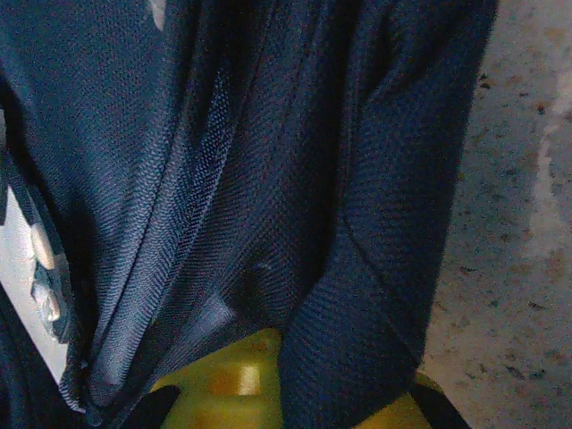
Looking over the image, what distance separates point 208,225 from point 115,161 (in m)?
0.039

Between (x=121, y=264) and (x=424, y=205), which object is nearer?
(x=424, y=205)

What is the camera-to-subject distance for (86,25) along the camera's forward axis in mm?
109

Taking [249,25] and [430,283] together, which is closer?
[430,283]

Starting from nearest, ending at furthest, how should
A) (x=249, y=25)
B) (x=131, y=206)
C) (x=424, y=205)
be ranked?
(x=424, y=205) → (x=249, y=25) → (x=131, y=206)

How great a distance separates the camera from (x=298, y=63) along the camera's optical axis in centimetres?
7.7

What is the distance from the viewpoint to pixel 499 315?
7.3 centimetres

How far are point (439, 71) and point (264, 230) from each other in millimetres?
48

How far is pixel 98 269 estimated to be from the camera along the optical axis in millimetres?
124

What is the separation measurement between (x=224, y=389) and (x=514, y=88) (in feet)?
0.268

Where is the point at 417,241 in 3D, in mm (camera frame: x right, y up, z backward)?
(23, -4, -63)

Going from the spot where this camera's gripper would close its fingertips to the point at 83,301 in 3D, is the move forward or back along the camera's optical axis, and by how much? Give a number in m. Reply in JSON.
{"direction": "forward", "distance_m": 0.040}

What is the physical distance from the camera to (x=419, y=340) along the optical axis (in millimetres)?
62

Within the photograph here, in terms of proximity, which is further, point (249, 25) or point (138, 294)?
point (138, 294)

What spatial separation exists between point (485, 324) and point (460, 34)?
0.058m

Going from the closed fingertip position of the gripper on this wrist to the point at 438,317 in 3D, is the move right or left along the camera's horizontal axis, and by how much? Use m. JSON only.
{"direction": "right", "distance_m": 0.034}

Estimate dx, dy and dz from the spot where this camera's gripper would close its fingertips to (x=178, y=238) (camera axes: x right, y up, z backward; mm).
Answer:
(-33, 29, -9)

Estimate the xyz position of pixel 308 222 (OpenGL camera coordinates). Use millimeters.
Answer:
(5, -1, -79)

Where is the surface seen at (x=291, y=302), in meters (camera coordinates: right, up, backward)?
(0.001, -0.020, -0.083)

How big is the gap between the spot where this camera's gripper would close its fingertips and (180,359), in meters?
0.041

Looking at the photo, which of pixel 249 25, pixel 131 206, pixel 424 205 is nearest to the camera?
pixel 424 205

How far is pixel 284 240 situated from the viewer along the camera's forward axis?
0.081 m

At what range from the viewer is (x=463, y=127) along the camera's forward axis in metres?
0.063

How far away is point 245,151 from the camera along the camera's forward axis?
92 millimetres

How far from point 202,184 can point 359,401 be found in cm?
6.7

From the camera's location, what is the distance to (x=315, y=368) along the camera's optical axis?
0.208 ft

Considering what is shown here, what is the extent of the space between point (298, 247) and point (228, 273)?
0.072 ft
